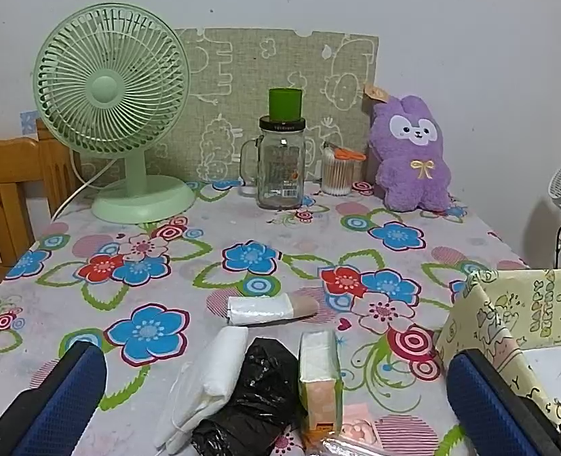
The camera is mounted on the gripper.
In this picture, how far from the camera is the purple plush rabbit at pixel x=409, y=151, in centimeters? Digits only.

67.7

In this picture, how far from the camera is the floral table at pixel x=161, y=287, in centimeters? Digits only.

46.6

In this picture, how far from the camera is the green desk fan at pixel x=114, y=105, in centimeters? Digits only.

49.4

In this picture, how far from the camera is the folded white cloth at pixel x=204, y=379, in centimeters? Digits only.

24.1

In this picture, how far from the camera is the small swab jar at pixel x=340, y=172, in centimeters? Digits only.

72.4

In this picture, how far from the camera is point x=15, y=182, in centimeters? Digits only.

71.7

